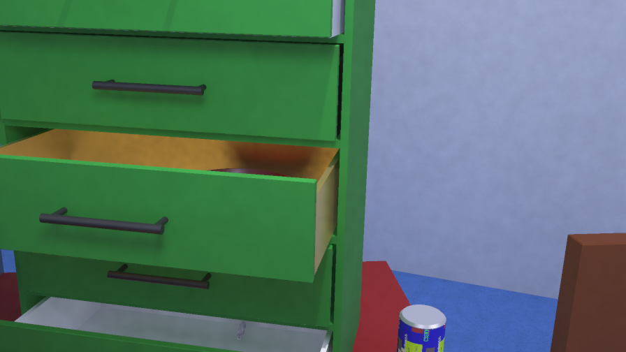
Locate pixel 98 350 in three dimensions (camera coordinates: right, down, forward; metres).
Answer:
(-0.300, 0.246, 0.870)

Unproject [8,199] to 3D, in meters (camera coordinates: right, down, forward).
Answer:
(-0.372, 0.029, 0.756)

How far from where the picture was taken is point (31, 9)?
75.8 cm

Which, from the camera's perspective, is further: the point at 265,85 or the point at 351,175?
the point at 351,175

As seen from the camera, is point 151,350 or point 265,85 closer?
point 265,85

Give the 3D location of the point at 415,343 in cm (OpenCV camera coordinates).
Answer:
(16.0, 26.1, 96.8)

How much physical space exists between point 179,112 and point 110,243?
196 millimetres

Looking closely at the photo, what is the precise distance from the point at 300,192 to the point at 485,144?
229.5cm

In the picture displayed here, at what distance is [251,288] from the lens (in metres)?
0.88

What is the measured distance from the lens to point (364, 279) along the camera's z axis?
135.7cm

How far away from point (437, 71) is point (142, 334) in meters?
2.07

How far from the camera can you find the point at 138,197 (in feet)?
2.36

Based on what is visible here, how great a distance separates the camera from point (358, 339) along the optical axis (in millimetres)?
1120

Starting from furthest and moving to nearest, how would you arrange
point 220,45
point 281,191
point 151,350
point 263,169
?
point 263,169 → point 151,350 → point 220,45 → point 281,191

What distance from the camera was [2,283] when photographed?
129.6 cm

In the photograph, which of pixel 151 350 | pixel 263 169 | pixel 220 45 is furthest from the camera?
pixel 263 169

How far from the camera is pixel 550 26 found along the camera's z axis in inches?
102.45

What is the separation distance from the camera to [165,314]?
1162 mm

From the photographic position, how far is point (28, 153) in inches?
36.71

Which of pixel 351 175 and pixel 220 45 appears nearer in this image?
pixel 220 45

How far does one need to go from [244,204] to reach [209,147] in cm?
31.0

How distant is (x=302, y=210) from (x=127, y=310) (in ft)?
2.08

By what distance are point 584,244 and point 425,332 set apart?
4.103 feet
